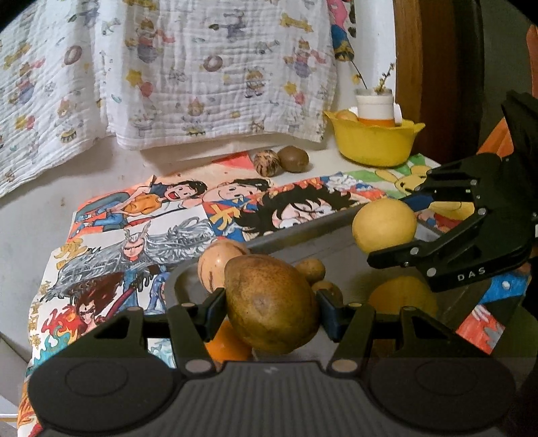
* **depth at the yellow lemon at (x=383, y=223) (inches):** 7.6
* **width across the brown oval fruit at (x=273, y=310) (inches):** 1.9
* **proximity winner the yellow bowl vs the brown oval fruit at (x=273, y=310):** brown oval fruit
